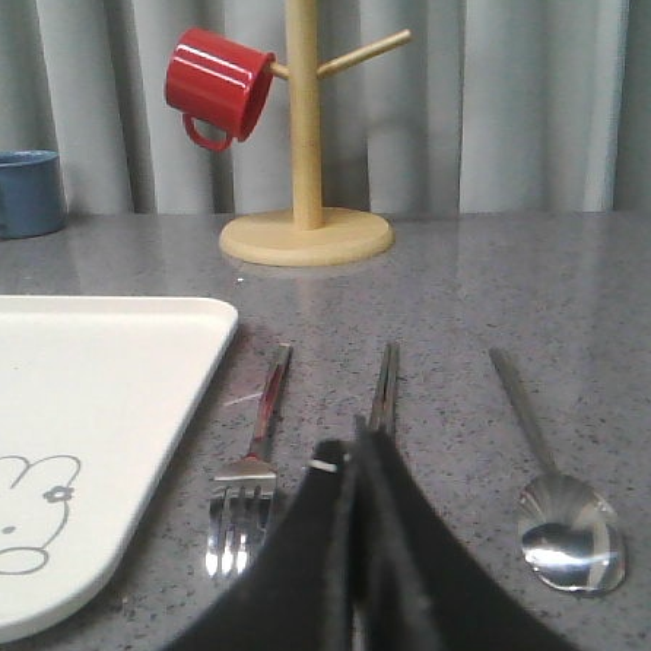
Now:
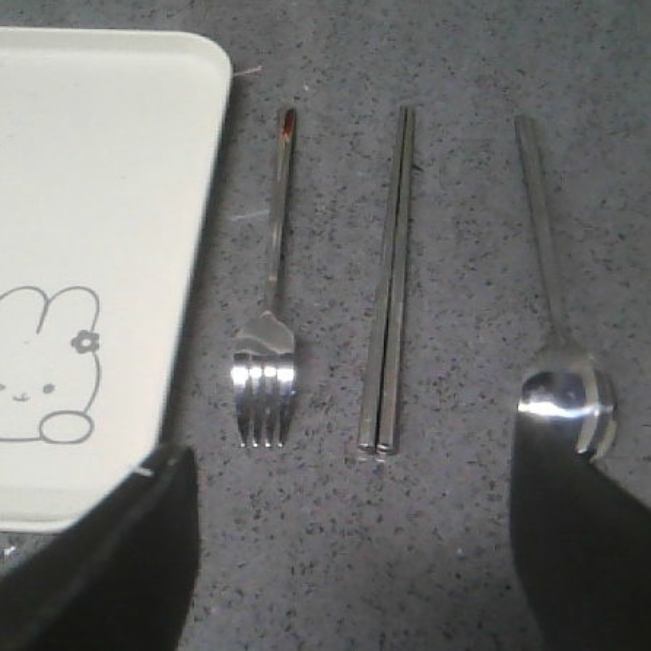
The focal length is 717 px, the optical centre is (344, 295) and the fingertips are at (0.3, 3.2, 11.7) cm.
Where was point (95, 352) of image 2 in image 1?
[66, 501]
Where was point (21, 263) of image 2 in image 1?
[10, 441]
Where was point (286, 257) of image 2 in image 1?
[274, 435]
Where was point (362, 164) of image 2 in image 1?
[351, 377]
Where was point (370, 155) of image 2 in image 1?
[358, 372]
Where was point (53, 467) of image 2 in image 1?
out of view
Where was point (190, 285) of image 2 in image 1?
[174, 451]
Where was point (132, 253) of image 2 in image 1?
[122, 432]
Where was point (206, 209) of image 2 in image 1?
[199, 401]
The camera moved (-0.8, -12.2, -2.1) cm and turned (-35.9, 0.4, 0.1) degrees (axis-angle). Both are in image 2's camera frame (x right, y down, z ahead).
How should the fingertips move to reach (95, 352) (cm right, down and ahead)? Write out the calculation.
Same point in image 1: (66, 501)
Lens distortion: small
Without the rotation = (66, 501) rotated by (35.9, -0.4, -0.1) degrees = (54, 36)
Disparity in y = 36 - 352 = -316 px
Pixels from centre = 36 - 295 = -259 px
Depth = (focal length * move down - pixels from centre * move ahead) / disparity = (717 * (-12.2) - (-259) * (-2.1)) / (-316) = (-8747.4 - 543.9) / (-316) = -9291.3 / (-316) = 29.4 cm
Right of the camera = (x - centre x) * depth / focal length = (95 - 344) * 29.4 / 717 = -10.2 cm
Down from the camera = (y - centre y) * depth / focal length = (352 - 295) * 29.4 / 717 = 2.3 cm
From the fingertips = (right, down, depth) - fingertips = (-10.2, 2.3, 29.4) - (0.3, 3.2, 11.7) = (-10.5, -0.9, 17.7) cm
Would closing now pinch that exact spot? no
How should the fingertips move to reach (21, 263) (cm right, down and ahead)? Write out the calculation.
Same point in image 1: (10, 441)
Lens distortion: small
Without the rotation = (10, 441) rotated by (35.9, -0.4, -0.1) degrees = (-22, -30)
Disparity in y = -30 - 263 = -293 px
Pixels from centre = -30 - 295 = -325 px
Depth = (focal length * move down - pixels from centre * move ahead) / disparity = (717 * (-12.2) - (-325) * (-2.1)) / (-293) = (-8747.4 - 682.5) / (-293) = -9429.9 / (-293) = 32.2 cm
Right of the camera = (x - centre x) * depth / focal length = (21 - 344) * 32.2 / 717 = -14.5 cm
Down from the camera = (y - centre y) * depth / focal length = (263 - 295) * 32.2 / 717 = -1.4 cm
From the fingertips = (right, down, depth) - fingertips = (-14.5, -1.4, 32.2) - (0.3, 3.2, 11.7) = (-14.8, -4.6, 20.5) cm
Would closing now pinch that exact spot? no
